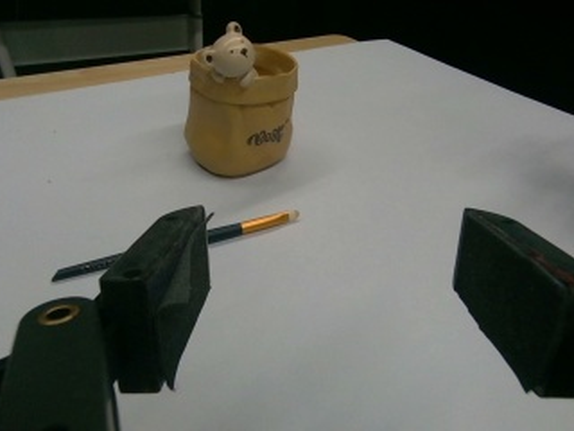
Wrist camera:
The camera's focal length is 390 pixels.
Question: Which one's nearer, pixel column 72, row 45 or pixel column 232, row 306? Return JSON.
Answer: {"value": "pixel column 232, row 306"}

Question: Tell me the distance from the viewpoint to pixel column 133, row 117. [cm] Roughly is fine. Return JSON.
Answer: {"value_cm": 36}

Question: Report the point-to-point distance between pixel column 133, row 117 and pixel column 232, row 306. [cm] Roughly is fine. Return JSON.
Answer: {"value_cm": 23}

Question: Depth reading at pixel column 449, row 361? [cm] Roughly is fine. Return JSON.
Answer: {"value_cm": 20}

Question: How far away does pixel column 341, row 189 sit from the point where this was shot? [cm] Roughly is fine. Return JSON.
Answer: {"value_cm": 31}

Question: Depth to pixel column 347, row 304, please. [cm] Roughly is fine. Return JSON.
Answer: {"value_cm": 22}

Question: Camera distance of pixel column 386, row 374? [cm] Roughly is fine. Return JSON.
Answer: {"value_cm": 19}

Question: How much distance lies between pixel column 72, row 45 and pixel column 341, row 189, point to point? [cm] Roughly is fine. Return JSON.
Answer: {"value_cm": 162}

